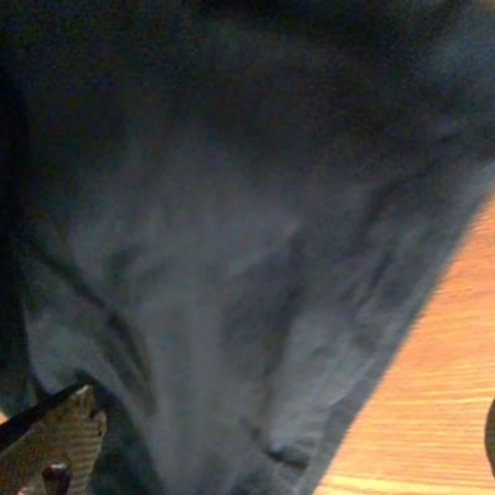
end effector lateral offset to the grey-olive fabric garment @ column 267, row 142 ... 1cm to the left
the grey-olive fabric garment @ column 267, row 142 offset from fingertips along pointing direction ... 11cm
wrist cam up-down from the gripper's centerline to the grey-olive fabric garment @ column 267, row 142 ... 3cm up
